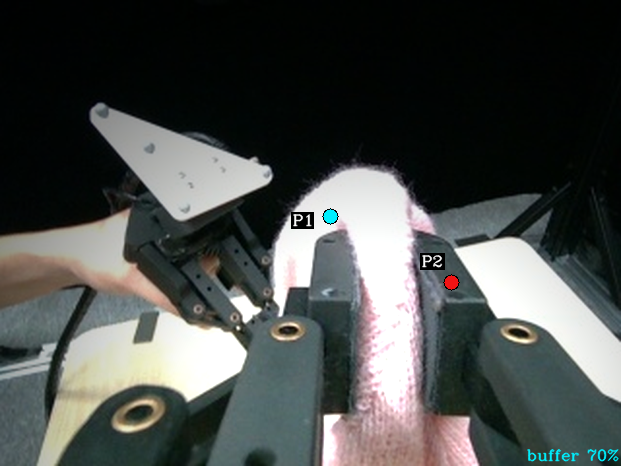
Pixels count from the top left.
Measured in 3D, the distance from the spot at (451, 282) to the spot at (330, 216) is 4.3 cm.
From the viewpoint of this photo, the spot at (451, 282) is 7.9 cm away.
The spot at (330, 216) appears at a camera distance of 11.4 cm.
